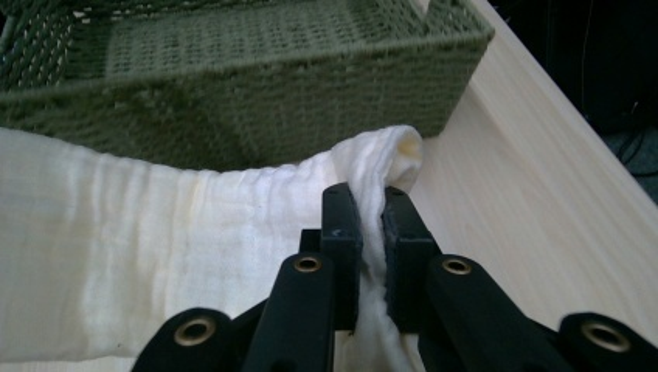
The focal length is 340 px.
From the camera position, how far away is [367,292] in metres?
0.087

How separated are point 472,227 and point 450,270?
0.792 ft

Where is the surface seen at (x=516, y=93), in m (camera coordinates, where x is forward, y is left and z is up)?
(0.372, -0.209, 0.104)

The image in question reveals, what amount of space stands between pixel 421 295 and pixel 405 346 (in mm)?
14

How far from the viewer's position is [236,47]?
394 millimetres

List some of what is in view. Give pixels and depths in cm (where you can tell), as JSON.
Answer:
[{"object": "green woven basket", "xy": [256, 93], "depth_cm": 23.1}, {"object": "white cloth", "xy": [154, 233]}]

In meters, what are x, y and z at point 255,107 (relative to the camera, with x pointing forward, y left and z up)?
(0.240, 0.052, 0.057)

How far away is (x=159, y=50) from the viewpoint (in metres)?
0.387

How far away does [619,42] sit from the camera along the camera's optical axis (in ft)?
3.157

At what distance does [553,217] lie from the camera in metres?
0.294

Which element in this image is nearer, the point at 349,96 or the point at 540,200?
the point at 349,96

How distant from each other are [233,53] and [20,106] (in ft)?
0.764

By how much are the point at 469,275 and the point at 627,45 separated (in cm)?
127.7

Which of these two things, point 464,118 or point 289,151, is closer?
point 289,151

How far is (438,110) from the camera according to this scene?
0.298 m

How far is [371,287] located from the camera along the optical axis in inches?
3.43

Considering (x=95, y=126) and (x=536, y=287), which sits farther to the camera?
(x=536, y=287)

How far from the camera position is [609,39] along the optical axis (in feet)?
3.220
